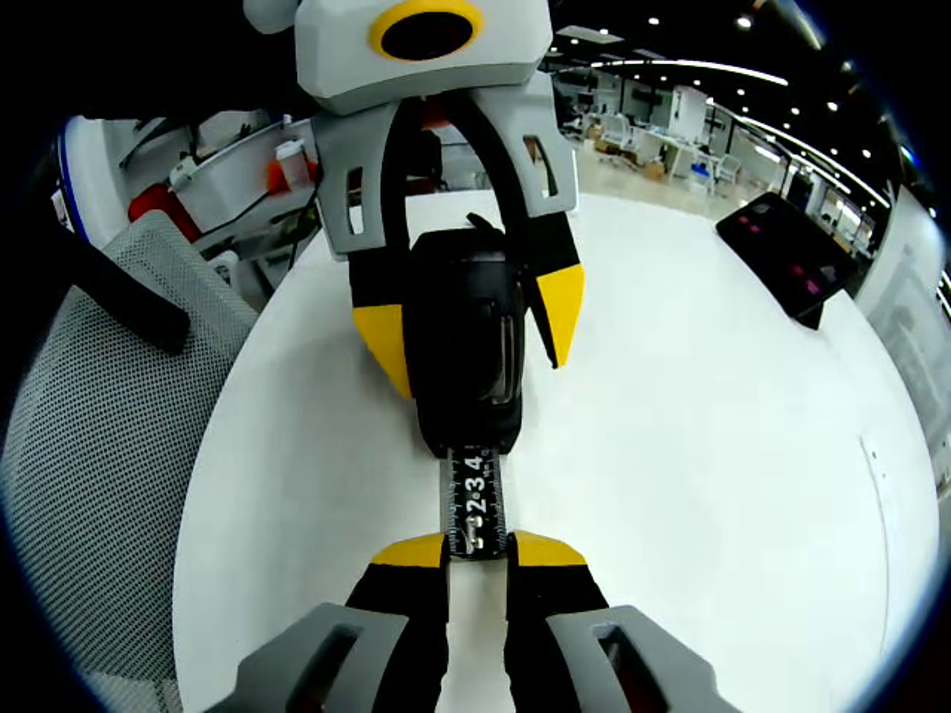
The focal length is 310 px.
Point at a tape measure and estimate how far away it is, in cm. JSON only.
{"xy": [477, 511], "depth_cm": 12.0}
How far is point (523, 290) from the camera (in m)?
0.127
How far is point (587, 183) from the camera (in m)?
2.309
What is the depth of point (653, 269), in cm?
26.2
